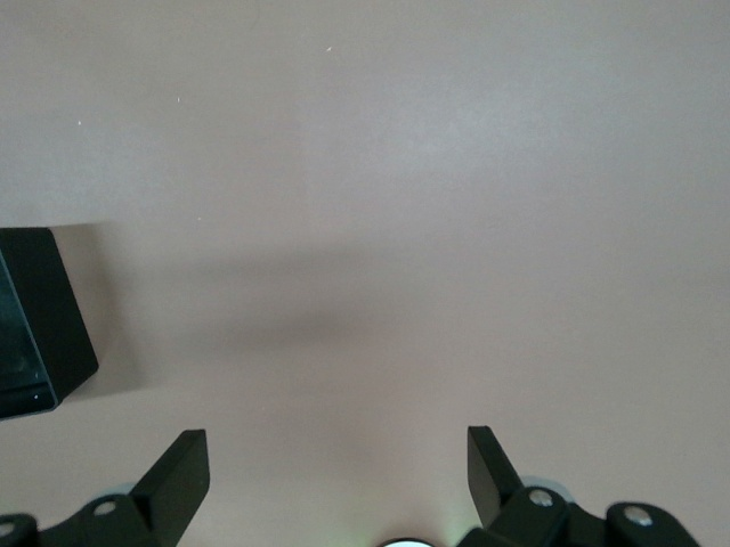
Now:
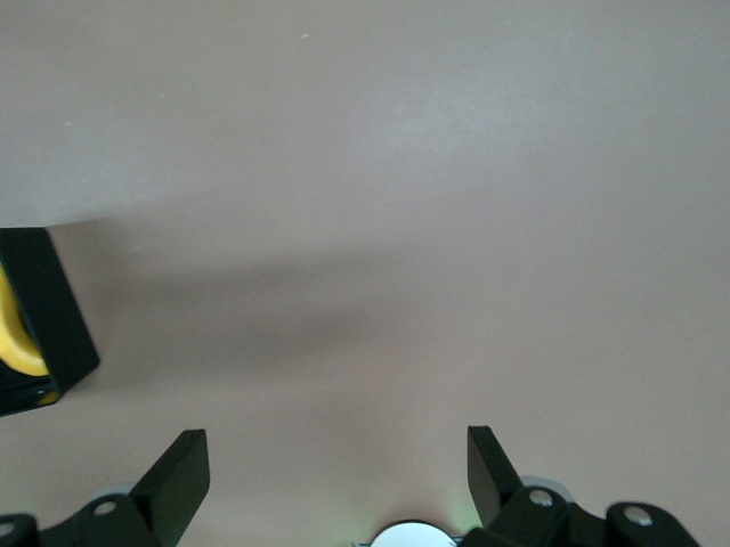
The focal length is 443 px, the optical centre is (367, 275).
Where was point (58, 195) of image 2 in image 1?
[65, 195]
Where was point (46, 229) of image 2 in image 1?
[50, 229]
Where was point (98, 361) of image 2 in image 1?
[97, 366]
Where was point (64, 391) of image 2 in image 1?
[62, 397]
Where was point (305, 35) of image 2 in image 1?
[327, 48]
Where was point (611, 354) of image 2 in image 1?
[615, 380]
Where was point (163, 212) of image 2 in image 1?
[172, 217]
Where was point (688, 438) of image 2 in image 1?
[686, 464]
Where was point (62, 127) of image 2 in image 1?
[72, 125]
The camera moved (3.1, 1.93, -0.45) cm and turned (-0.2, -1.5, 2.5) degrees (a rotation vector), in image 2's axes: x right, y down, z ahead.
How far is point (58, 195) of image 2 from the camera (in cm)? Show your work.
In image 1: (65, 195)
Lens distortion: small
Corrected for the turn = (65, 195) rotated by (0.2, 1.5, -2.5) degrees = (78, 208)
Disparity in x = 78 - 58 = 20 px
Pixels from centre = 78 - 367 = -289 px
Depth = (focal length * move right - pixels from centre * move ahead) / disparity = (443 * 3.1 - (-289) * (-0.45)) / 20 = (1373.3 - 130.05) / 20 = 1243.25 / 20 = 62.2 cm
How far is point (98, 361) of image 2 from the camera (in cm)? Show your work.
In image 1: (97, 366)
Lens distortion: small
Corrected for the turn = (97, 366) rotated by (0.2, 1.5, -2.5) degrees = (117, 374)
Disparity in x = 117 - 98 = 19 px
Pixels from centre = 117 - 367 = -250 px
Depth = (focal length * move right - pixels from centre * move ahead) / disparity = (443 * 3.1 - (-250) * (-0.45)) / 19 = (1373.3 - 112.5) / 19 = 1260.8 / 19 = 66.4 cm
